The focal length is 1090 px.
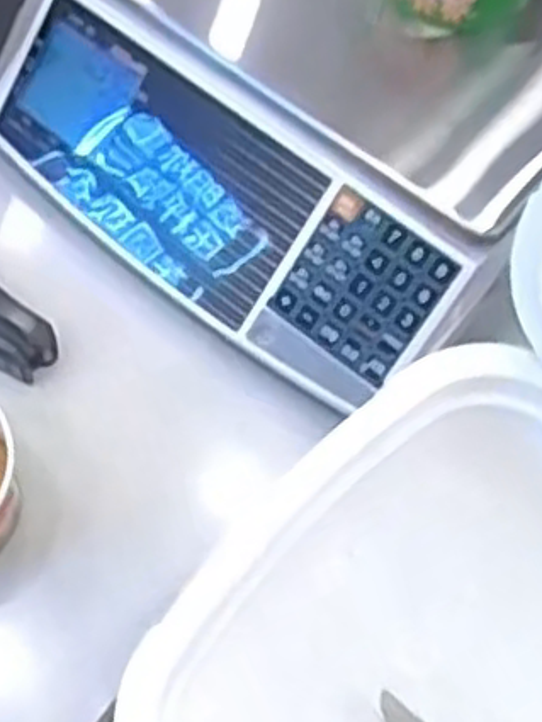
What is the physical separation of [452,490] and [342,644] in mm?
89

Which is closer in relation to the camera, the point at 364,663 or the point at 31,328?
the point at 364,663

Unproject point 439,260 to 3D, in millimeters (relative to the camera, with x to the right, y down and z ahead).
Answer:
(89, -53, 590)

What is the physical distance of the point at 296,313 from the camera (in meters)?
0.628

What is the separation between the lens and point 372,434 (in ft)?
1.414

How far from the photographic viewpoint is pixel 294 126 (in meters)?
0.607

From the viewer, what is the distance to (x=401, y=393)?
0.433 meters

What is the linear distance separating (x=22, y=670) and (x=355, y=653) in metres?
0.206

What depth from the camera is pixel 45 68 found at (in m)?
0.671

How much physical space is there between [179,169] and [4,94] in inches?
5.07

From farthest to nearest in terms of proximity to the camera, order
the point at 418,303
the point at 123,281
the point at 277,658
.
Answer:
the point at 123,281 → the point at 418,303 → the point at 277,658

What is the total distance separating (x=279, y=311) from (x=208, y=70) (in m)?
0.141

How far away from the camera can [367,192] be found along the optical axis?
59.8 cm

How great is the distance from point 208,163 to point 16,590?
27.2 centimetres

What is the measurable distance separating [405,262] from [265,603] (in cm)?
20.9

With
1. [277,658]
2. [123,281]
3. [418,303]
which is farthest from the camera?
[123,281]

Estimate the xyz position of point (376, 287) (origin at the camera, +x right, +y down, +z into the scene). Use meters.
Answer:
(0.057, -0.040, 0.608)

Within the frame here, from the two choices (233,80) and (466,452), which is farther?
(233,80)

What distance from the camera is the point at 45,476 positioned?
643mm

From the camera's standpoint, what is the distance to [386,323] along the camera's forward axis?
2.003 feet

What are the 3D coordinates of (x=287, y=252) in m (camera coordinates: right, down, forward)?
(0.009, -0.061, 0.624)

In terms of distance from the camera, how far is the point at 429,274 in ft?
1.948

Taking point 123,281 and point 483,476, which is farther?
point 123,281
